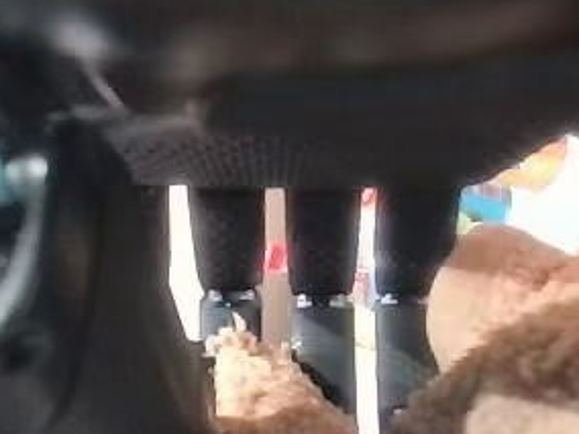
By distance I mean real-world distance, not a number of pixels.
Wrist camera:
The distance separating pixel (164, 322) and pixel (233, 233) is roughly 6.7 cm.
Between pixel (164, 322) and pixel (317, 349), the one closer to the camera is pixel (164, 322).
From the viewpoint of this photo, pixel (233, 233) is 13.5 cm away.
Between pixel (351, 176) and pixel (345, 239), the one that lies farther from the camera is pixel (345, 239).
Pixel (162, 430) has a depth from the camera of 6.8 cm.
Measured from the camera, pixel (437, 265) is 14.4 cm away.
